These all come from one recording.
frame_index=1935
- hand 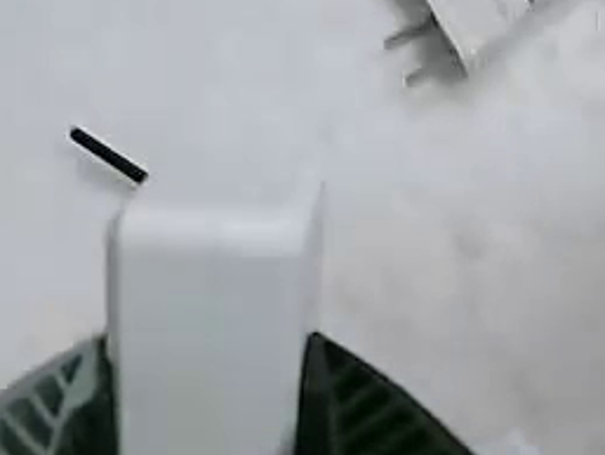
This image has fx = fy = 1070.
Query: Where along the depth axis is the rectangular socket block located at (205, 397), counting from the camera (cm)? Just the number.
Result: 12.2
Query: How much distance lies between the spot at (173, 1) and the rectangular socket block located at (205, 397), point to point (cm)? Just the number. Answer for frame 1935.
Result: 18.2
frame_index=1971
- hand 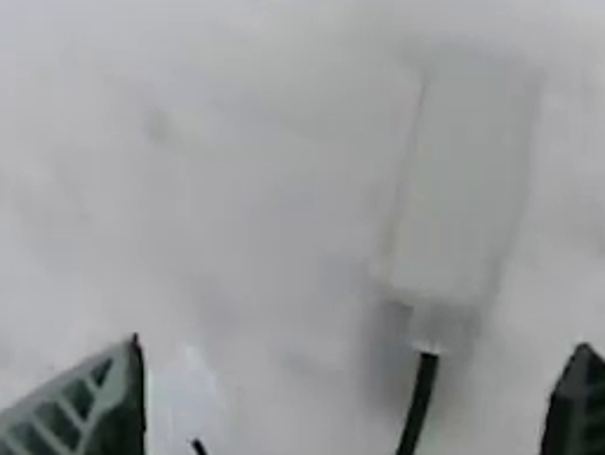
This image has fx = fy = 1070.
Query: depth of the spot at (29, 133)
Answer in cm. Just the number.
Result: 19.9
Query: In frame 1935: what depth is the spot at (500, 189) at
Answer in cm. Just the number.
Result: 25.9
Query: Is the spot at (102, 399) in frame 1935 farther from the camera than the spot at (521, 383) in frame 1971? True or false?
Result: false
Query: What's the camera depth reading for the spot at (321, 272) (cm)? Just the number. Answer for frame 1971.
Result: 19.5
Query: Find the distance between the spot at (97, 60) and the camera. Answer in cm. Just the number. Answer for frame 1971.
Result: 20.0
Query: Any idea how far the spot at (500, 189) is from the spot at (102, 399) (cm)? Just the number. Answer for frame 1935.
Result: 15.9
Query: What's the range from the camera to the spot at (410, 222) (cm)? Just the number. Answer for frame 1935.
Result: 26.2
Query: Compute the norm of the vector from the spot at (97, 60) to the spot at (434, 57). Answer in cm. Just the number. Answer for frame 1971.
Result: 6.3
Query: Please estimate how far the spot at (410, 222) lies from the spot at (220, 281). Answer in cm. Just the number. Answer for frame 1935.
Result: 14.9
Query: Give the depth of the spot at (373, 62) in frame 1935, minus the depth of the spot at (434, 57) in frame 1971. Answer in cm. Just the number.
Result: 7.2
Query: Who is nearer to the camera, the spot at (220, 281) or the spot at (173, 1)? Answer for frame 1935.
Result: spot at (220, 281)
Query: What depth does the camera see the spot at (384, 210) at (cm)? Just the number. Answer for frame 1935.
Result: 26.3
